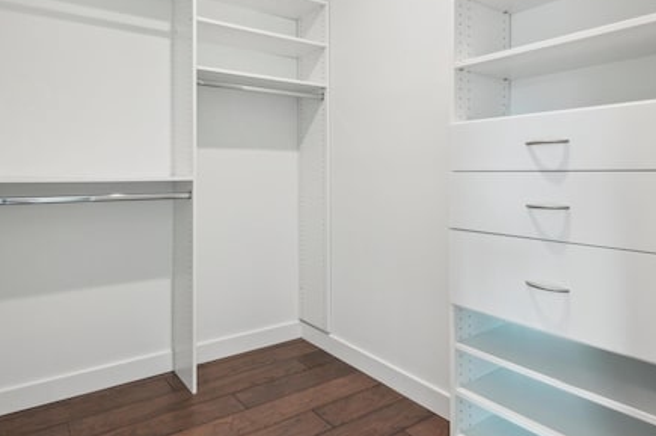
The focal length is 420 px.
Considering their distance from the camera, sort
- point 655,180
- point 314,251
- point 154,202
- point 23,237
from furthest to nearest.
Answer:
point 314,251 → point 154,202 → point 23,237 → point 655,180

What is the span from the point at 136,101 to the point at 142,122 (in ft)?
0.38

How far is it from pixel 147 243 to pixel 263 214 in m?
0.74

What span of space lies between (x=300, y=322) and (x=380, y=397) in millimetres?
822

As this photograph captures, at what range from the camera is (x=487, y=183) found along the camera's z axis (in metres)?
1.42

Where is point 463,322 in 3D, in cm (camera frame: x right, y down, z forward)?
(46, 36, 160)

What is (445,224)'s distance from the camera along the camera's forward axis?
1.97 m

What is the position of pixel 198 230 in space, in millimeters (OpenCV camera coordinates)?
(-746, 64, 2338)

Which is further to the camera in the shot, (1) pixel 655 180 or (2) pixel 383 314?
(2) pixel 383 314

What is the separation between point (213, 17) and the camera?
231 centimetres

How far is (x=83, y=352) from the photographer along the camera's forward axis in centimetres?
207

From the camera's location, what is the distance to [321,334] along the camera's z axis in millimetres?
2720

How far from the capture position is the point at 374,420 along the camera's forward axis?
6.61 ft

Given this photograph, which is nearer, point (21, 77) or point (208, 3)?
point (21, 77)

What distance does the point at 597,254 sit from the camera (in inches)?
47.2

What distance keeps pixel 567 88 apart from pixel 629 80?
0.59ft

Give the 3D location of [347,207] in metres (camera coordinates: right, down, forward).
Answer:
(0.10, -0.07, 2.48)

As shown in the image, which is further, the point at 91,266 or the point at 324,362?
the point at 324,362

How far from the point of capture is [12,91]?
173 centimetres

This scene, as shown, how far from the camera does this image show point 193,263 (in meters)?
2.00

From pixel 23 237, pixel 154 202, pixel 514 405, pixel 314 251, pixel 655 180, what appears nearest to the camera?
pixel 655 180

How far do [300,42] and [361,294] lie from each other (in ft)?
4.88

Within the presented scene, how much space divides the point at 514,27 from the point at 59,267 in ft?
7.57
